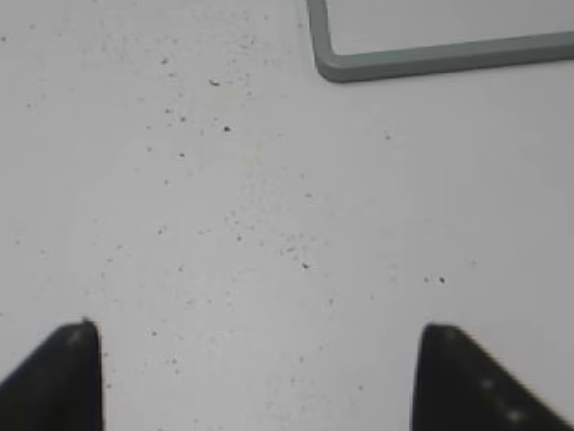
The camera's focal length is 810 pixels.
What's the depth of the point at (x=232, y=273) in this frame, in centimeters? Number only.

33.7

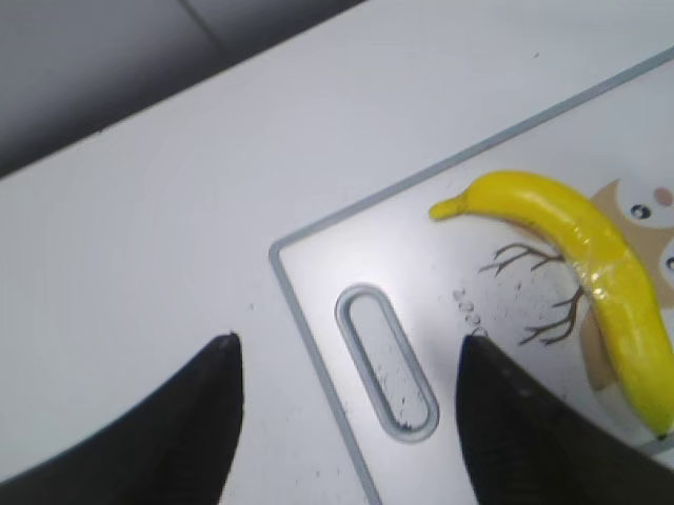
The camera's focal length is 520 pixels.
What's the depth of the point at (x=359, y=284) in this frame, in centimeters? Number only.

36.0

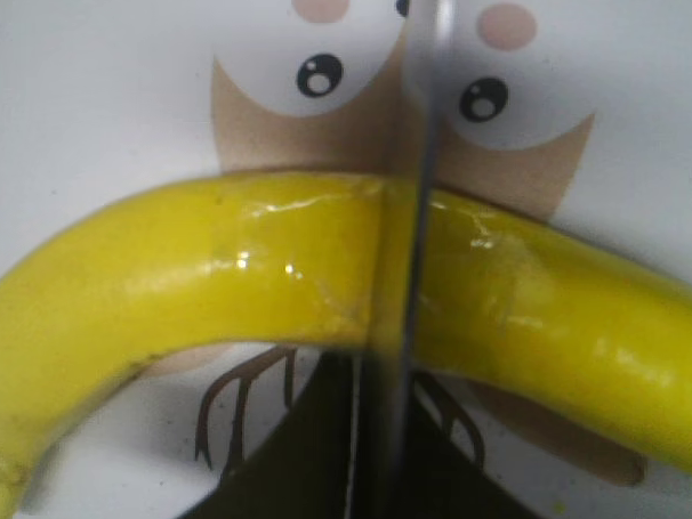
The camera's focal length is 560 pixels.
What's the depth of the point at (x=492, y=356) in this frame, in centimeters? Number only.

9.2

